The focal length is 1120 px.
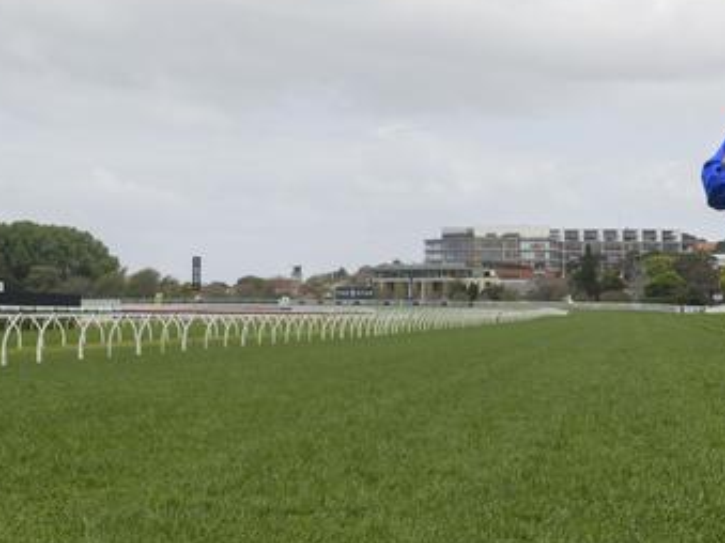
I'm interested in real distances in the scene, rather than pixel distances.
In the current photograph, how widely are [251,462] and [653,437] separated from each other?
349 centimetres

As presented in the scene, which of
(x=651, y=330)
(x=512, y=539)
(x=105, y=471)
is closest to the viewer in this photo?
(x=512, y=539)

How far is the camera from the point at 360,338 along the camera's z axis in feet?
102

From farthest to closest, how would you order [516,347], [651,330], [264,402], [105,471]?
[651,330] > [516,347] > [264,402] > [105,471]

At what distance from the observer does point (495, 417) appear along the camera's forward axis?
10.5 metres

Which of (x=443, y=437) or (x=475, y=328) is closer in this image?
(x=443, y=437)

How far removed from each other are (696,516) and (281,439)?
382 cm

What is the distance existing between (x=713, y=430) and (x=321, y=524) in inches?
203

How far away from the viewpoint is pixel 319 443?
8.40 m

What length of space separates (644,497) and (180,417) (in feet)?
16.6

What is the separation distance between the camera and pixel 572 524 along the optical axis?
5.26m

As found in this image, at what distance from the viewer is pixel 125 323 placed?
38.7 meters

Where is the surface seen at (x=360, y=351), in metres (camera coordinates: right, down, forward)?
(-0.05, 1.68, 23.30)

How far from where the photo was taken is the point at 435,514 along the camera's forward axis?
5542 millimetres

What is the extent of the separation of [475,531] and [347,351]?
18310 mm

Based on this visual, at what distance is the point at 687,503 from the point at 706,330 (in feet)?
136

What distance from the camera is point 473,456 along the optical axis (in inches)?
306

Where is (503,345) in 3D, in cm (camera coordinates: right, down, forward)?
(345, 182, 2769)

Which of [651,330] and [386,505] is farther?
[651,330]

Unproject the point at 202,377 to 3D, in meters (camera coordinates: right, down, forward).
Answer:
(-2.20, 1.45, 15.15)

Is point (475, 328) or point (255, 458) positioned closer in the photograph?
point (255, 458)

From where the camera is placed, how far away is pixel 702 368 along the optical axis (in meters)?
18.5

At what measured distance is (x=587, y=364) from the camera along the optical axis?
65.0 ft
